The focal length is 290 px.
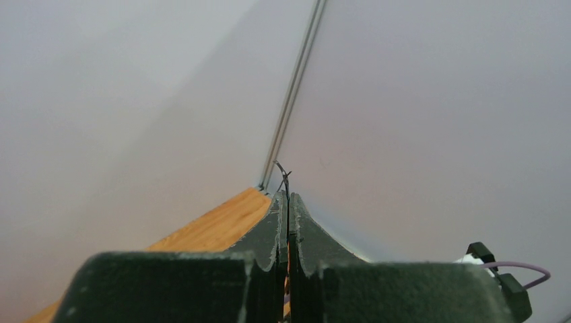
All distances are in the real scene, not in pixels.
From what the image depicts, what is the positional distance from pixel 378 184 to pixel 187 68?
681mm

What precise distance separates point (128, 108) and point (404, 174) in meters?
0.771

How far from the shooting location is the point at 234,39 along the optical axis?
674mm

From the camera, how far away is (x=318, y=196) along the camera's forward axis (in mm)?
1108

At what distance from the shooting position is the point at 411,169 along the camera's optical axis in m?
0.898

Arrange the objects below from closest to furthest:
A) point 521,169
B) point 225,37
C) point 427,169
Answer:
point 225,37, point 521,169, point 427,169

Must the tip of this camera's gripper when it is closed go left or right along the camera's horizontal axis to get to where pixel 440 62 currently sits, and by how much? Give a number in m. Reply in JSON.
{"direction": "right", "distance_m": 0.400}

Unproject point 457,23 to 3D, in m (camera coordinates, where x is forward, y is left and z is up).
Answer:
(0.727, -0.421, 0.354)

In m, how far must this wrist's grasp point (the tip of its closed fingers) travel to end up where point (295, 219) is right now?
0.045

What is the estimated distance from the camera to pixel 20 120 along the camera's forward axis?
0.403 metres

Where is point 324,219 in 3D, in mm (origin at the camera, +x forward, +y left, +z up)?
(1124, -132, -214)

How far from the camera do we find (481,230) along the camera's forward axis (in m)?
0.848

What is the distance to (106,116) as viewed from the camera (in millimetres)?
504

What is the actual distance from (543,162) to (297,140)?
2.332 ft

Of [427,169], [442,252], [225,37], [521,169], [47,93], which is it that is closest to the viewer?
[47,93]

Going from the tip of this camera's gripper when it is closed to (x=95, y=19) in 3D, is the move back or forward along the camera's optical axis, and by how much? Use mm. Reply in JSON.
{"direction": "forward", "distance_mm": 269}

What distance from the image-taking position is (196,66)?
2.037 feet

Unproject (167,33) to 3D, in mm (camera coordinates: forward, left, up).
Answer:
(524, 224, 237)

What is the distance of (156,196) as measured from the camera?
0.713 meters

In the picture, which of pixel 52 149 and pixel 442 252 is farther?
pixel 442 252

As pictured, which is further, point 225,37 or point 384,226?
point 384,226

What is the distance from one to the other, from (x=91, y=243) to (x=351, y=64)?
82.4 centimetres

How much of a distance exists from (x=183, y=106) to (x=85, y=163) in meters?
0.222

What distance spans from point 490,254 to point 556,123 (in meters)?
0.457

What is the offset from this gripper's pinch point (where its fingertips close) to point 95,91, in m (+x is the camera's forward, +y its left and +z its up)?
(0.320, 0.316, 0.136)

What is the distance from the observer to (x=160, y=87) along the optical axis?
570 mm

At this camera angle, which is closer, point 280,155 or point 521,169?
point 521,169
